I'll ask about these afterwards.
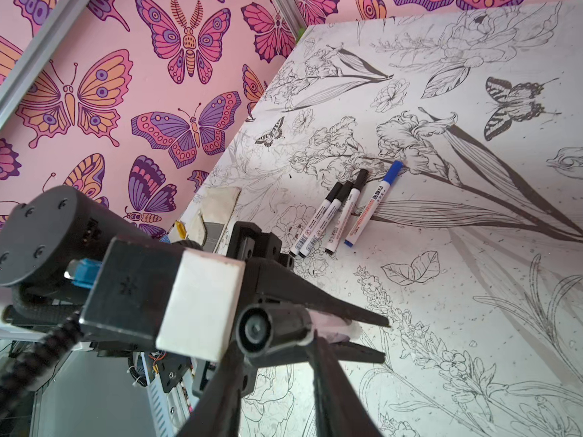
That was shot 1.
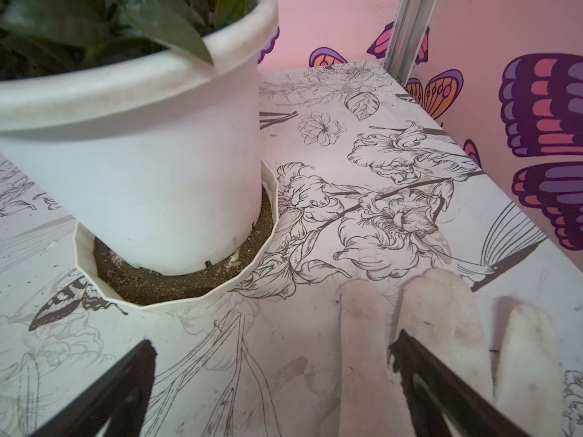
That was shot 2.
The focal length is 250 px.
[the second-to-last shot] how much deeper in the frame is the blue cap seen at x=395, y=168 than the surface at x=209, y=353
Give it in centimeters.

29.0

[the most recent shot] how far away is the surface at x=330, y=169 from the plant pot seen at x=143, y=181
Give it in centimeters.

18.6

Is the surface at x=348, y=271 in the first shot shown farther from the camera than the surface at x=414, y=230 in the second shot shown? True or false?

True.

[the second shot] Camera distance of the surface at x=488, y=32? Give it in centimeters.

28.9

